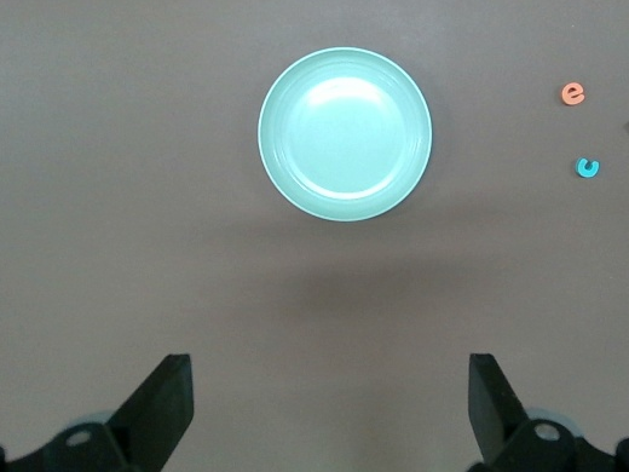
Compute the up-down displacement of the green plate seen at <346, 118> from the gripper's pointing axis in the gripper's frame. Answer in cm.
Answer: 10.8 cm up
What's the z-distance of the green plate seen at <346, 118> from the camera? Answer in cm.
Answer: 54.8 cm
